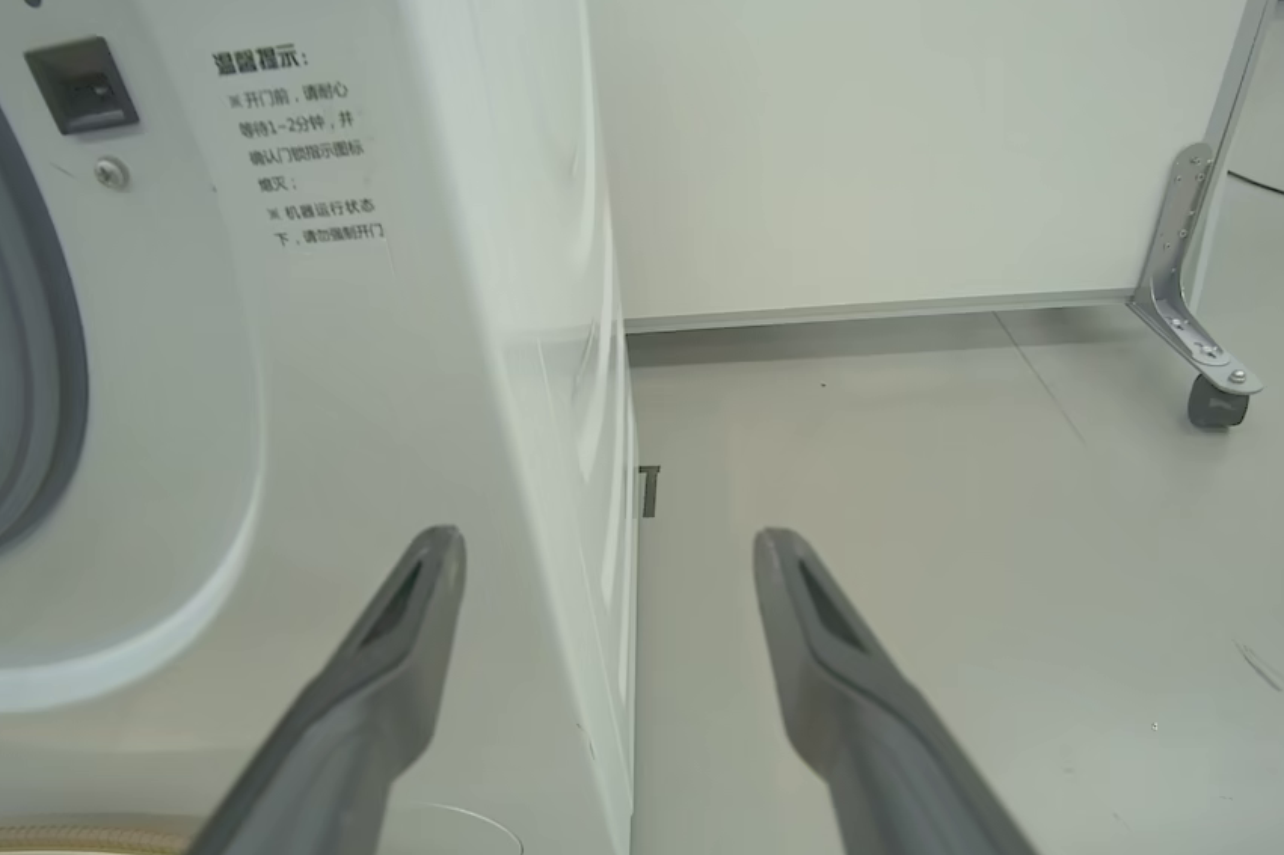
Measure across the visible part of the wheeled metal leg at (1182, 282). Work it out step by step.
Physical size: about 24.0 cm
Endpoints: (1165, 194), (1212, 426)
Size in pixels = sqrt((1212 - 1165)^2 + (426 - 194)^2) = 237 px
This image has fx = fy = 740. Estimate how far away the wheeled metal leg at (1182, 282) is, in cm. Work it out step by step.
Depth = focal length * physical size / size in pixels = 740 * 24.0 / 237 = 74.9 cm
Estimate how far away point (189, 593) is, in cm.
30.7
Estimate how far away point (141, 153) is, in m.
0.20
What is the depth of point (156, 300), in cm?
22.5
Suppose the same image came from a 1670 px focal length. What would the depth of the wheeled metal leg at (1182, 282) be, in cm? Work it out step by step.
Depth = focal length * physical size / size in pixels = 1670 * 24.0 / 237 = 169.1 cm
